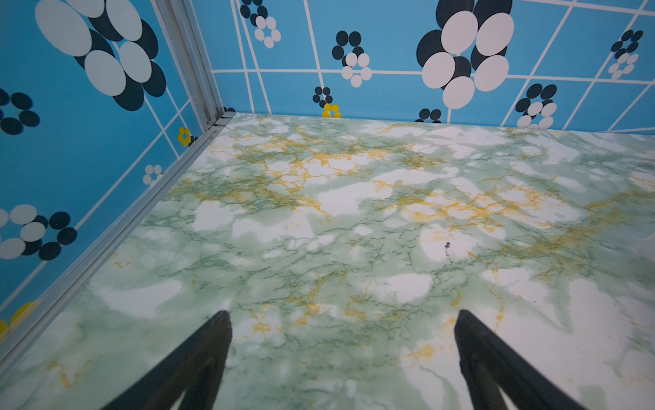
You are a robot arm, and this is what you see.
Operator: Where along the depth axis is pixel column 206, row 249, counting from the camera?
(A) 49.0 inches
(B) 8.8 inches
(C) 15.6 inches
(D) 27.7 inches
Robot: (B) 8.8 inches
Operator: Where along the depth axis is pixel column 578, row 251, counting from the camera?
(A) 9.0 inches
(B) 18.7 inches
(C) 4.3 inches
(D) 2.1 inches
Robot: (A) 9.0 inches
Operator: Where along the depth axis is pixel column 319, row 159, counting from the camera?
(A) 7.7 inches
(B) 13.1 inches
Robot: (B) 13.1 inches
